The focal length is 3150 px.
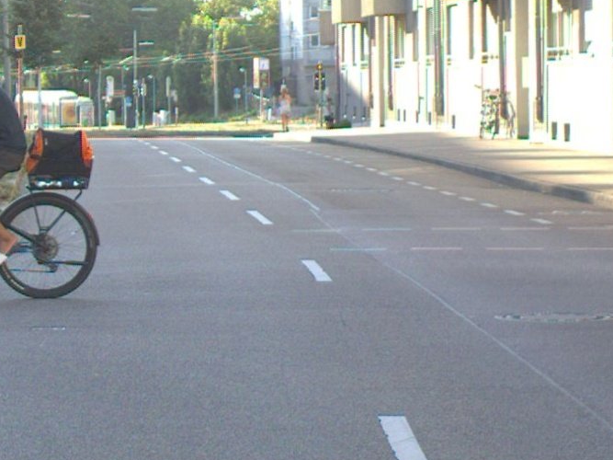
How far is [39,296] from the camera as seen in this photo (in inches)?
841

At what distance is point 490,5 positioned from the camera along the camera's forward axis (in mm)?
72125

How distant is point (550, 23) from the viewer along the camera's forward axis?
209 feet

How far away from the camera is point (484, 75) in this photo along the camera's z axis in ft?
244

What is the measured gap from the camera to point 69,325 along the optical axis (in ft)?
62.0

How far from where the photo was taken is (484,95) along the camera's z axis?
2929 inches
